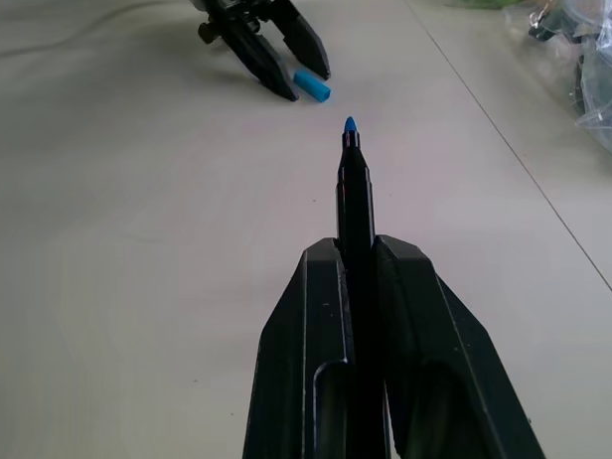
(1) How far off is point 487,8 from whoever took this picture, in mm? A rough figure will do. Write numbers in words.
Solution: four hundred forty-six millimetres
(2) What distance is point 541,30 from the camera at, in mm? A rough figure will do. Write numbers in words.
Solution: three hundred seventy-two millimetres
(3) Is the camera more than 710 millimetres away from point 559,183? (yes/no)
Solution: no
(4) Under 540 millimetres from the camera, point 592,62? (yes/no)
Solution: yes
